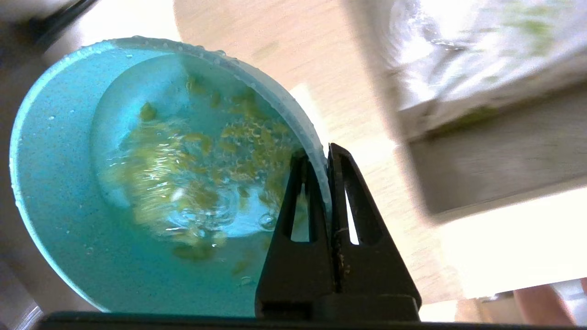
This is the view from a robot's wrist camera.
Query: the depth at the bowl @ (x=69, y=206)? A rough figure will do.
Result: 13 centimeters
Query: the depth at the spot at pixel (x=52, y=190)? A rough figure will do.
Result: 12 centimeters
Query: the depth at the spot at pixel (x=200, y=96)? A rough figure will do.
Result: 13 centimeters
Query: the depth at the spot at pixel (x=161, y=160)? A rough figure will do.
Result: 14 centimeters
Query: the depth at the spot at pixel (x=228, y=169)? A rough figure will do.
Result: 14 centimeters
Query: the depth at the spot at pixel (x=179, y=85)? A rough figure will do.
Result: 13 centimeters
